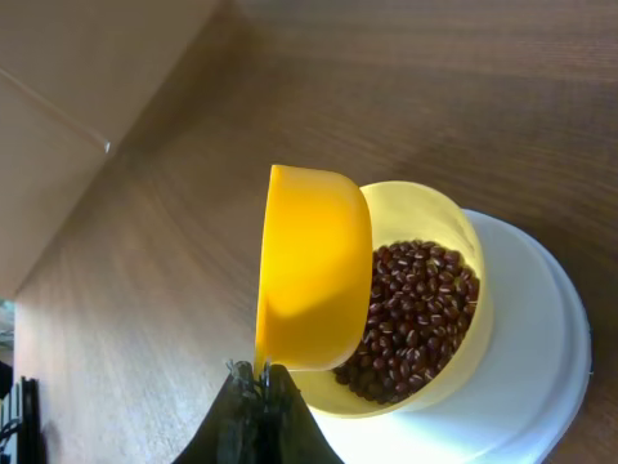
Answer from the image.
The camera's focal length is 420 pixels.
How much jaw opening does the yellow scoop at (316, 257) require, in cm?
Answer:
3.1 centimeters
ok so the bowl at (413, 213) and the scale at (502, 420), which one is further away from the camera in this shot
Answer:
The bowl
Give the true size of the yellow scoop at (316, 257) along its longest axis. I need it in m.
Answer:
0.058 meters
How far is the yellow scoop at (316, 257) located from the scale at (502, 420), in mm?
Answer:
131 millimeters
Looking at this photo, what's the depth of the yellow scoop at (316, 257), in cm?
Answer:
11.2 centimeters
